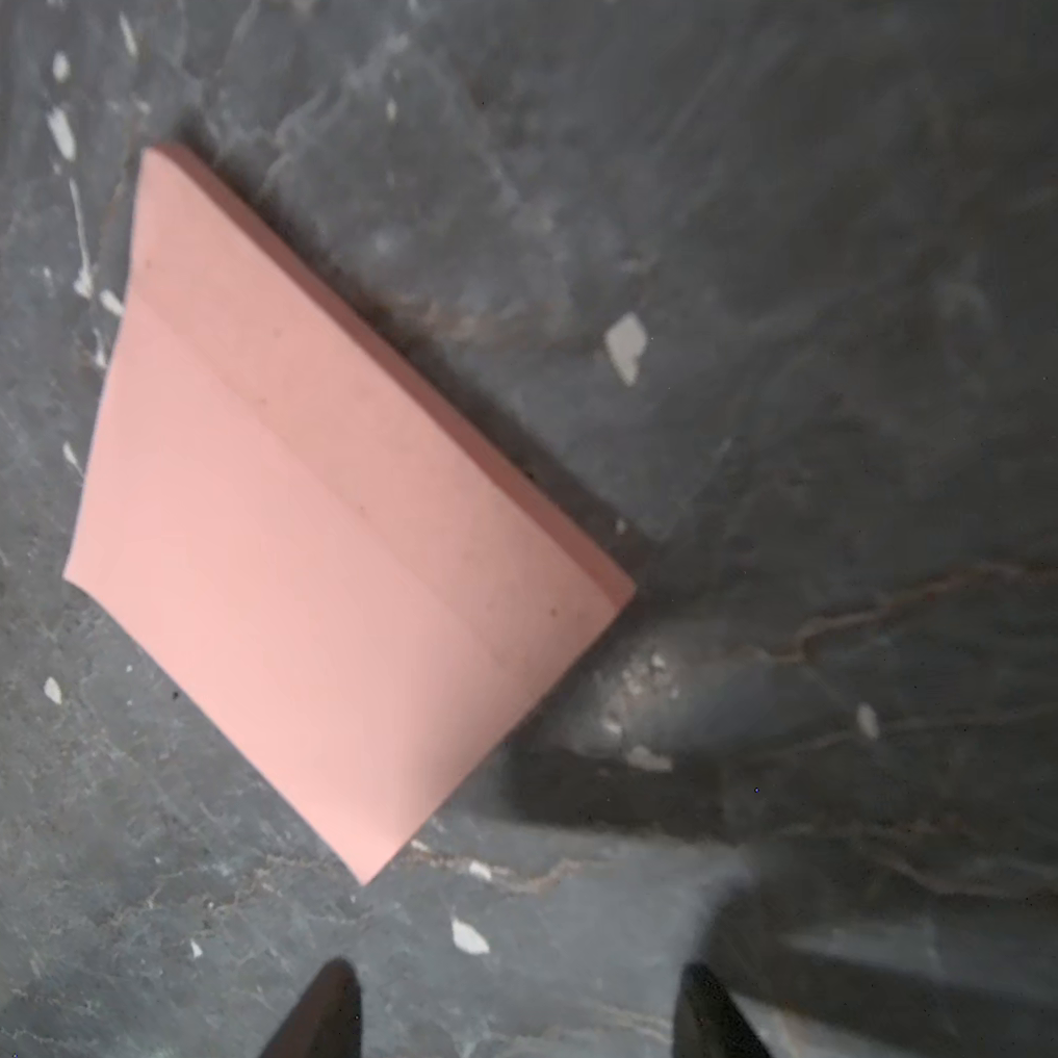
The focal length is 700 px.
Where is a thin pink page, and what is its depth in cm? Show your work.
Location: (321, 551)
Edge pixels: (112, 358), (504, 737)
Size in pixels = √((504 - 112)² + (737 - 358)²) = 545 px
Actual size ≈ 7.9 cm
Distance = focal length × actual size / size in pixels = 700 × 7.9 / 545 = 10.1 cm
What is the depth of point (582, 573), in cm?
8.4
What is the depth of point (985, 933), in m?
0.081
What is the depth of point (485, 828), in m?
0.114
